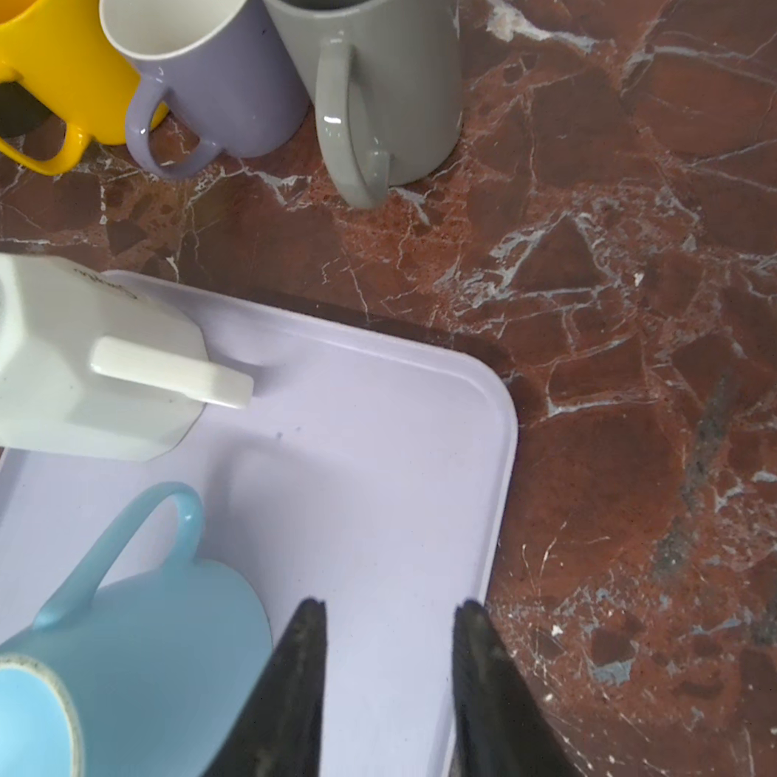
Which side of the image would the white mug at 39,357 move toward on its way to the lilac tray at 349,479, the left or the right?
Right
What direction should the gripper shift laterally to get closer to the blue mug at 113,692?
Left
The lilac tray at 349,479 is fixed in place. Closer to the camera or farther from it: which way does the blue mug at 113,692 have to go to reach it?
Farther
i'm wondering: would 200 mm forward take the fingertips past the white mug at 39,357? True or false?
True
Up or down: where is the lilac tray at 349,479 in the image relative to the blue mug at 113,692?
Up
